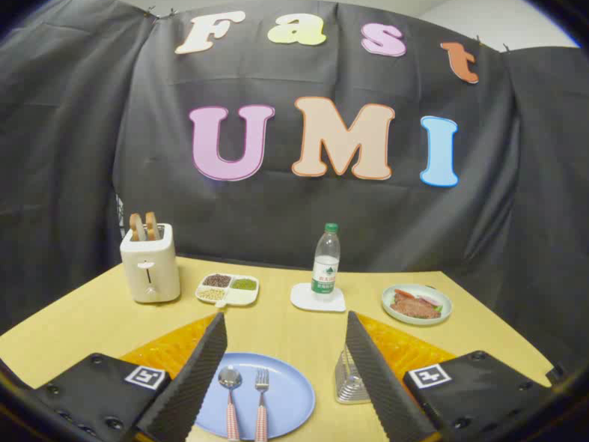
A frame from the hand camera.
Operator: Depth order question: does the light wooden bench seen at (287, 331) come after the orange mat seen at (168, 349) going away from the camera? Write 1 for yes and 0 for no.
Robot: 1
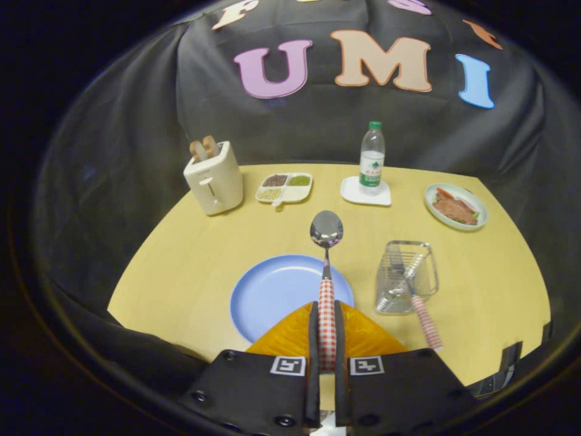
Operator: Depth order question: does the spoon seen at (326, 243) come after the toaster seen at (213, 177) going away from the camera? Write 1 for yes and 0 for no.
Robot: 0
